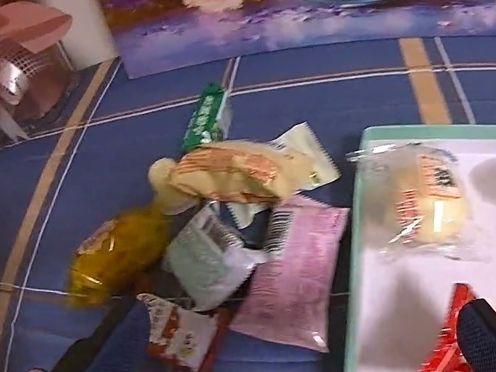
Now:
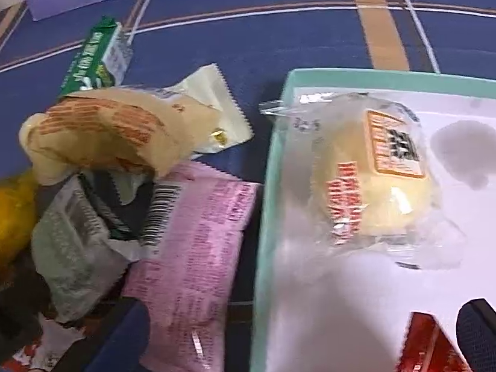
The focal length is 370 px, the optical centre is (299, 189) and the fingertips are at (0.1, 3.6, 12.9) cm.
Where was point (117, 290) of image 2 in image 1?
[246, 285]
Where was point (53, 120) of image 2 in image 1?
[189, 163]
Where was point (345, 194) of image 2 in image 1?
[408, 210]
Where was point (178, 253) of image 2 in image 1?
[296, 255]
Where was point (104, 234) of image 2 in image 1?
[239, 244]
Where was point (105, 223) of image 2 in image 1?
[238, 237]
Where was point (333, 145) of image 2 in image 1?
[398, 180]
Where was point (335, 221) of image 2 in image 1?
[402, 228]
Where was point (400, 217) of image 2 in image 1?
[445, 226]
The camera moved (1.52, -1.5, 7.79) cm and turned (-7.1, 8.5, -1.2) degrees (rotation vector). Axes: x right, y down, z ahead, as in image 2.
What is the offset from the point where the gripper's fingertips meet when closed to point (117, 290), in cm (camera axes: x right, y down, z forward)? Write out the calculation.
Same point in image 1: (246, 285)
Lens distortion: too large to triangulate
Depth ~ 16.4 cm
Right of the camera ~ -9.1 cm
Down from the camera ~ 5.1 cm
Offset = (right, down, depth) - fingertips = (-9.1, 5.1, 16.4) - (0.1, 3.6, 12.9) = (-9.2, 1.5, 3.5) cm
Is that point where the fingertips would close? no
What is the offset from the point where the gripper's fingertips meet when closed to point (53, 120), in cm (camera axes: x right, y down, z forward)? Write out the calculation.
Same point in image 1: (189, 163)
Lens distortion: too large to triangulate
Depth ~ 16.3 cm
Right of the camera ~ -13.0 cm
Down from the camera ~ -3.7 cm
Offset = (right, down, depth) - fingertips = (-13.0, -3.7, 16.3) - (0.1, 3.6, 12.9) = (-13.1, -7.3, 3.4) cm
Is that point where the fingertips would close? no
